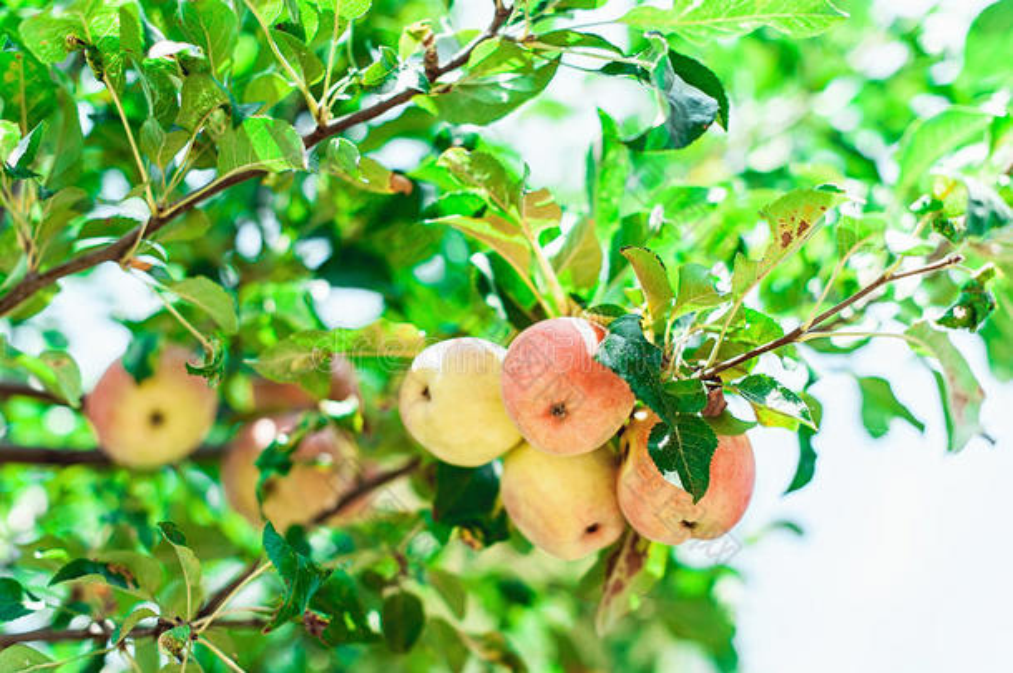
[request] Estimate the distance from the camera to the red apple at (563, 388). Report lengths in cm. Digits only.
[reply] 63.9
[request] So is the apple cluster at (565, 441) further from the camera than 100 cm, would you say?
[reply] nope
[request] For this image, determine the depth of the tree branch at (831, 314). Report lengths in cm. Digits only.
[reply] 62.7
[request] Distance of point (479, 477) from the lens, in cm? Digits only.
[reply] 77.4
